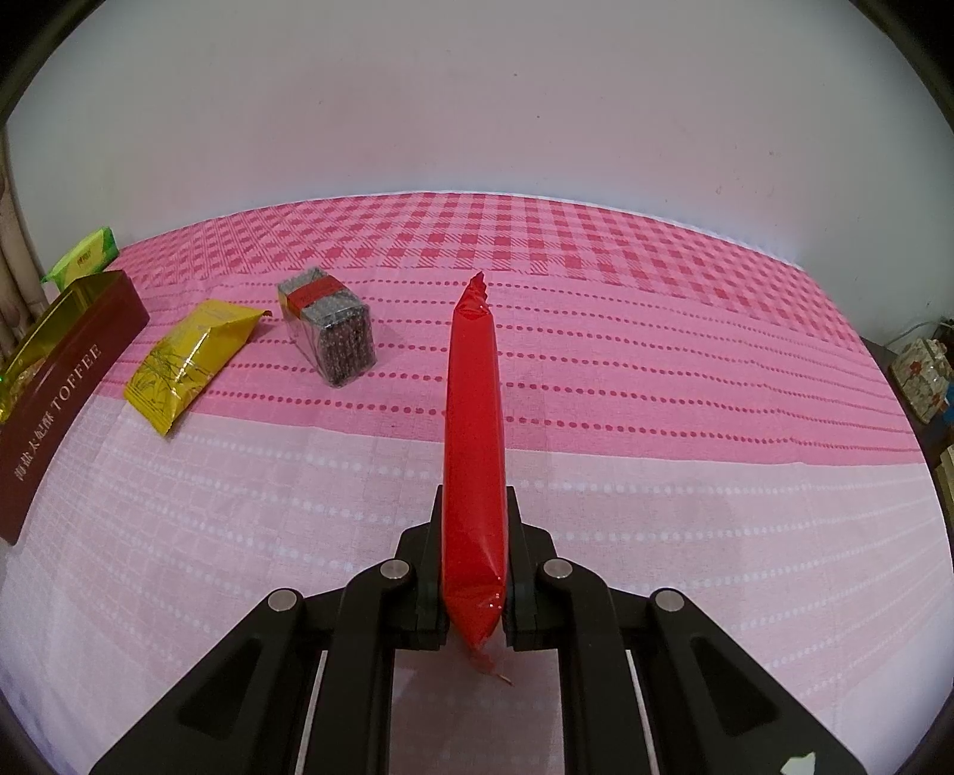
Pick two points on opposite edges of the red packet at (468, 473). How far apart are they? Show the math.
True size: about 1.4 cm
Edges: (443, 473), (505, 475)
Apparent size = sqrt((505 - 443)^2 + (475 - 473)^2) = 62 px
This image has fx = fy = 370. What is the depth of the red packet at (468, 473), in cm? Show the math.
Distance from the camera = focal length * true size / apparent size = 370 * 1.4 / 62 = 8.4 cm
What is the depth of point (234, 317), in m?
0.18
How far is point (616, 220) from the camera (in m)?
0.31
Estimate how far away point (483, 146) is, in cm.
30.0
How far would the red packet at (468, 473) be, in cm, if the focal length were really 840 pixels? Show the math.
Distance from the camera = focal length * true size / apparent size = 840 * 1.4 / 62 = 19.0 cm
